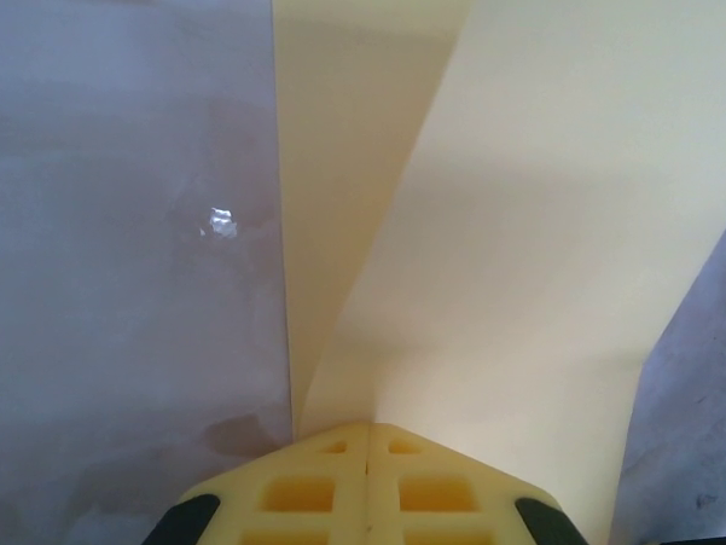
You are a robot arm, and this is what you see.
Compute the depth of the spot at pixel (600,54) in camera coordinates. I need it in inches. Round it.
About 4 in

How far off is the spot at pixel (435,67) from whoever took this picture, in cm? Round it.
About 9 cm

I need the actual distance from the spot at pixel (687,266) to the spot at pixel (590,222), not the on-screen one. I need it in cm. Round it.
About 5 cm

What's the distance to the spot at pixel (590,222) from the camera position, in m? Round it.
About 0.11 m

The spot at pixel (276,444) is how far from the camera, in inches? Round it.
About 3 in

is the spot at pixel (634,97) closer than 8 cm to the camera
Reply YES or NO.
NO

